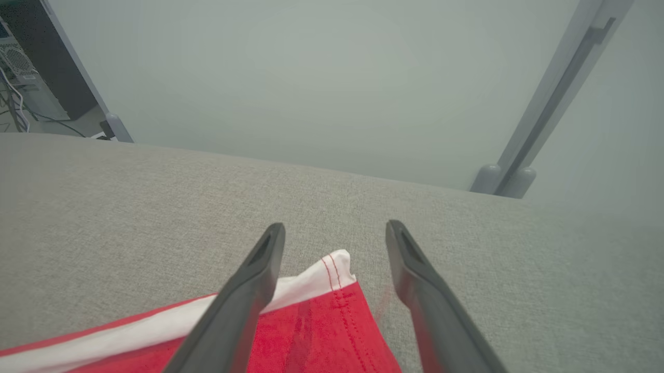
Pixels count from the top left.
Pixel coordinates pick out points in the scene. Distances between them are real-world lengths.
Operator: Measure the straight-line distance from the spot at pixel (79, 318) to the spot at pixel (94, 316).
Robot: 0.9 cm
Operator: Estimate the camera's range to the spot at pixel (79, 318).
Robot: 15.4 cm
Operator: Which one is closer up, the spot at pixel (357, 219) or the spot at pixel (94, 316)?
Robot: the spot at pixel (94, 316)
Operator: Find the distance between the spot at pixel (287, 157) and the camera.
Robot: 62.1 cm
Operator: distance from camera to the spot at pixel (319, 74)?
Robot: 47.0 cm
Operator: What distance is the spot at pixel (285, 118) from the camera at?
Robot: 55.2 cm
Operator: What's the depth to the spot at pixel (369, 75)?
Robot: 45.1 cm
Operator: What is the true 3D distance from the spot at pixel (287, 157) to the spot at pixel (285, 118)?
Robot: 9.9 cm
